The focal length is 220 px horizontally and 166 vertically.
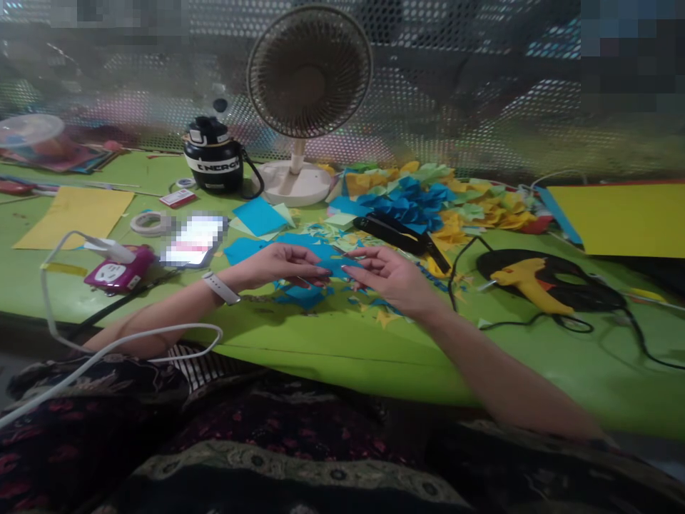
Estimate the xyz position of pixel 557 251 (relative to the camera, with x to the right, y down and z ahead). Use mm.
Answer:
(407, -13, 578)

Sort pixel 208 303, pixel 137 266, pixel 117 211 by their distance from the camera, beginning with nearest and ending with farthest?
pixel 208 303 < pixel 137 266 < pixel 117 211

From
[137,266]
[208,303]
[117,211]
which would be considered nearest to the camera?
[208,303]

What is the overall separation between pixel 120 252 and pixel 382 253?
358 mm

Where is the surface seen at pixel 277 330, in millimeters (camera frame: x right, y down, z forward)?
(-90, 137, 300)

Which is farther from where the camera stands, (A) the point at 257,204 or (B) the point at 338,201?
(B) the point at 338,201

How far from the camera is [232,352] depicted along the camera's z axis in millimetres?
268

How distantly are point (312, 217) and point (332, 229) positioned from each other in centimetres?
5.7

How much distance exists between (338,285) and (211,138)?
16.01 inches

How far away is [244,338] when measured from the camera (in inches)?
11.08

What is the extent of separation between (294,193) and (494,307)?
1.458 ft

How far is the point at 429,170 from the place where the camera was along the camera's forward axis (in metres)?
0.588

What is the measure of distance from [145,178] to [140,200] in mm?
112

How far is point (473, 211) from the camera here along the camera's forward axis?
56.3cm

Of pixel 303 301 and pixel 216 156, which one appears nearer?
pixel 303 301

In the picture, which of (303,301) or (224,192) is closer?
(303,301)

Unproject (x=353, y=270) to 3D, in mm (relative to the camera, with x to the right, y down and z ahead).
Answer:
(12, 23, 296)

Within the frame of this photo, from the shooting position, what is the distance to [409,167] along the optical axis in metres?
0.596

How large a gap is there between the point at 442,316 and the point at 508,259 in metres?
0.323

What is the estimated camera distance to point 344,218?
479 millimetres

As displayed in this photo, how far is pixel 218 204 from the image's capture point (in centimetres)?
43.6

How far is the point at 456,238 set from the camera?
52.4 centimetres

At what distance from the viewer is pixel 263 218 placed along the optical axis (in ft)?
1.421
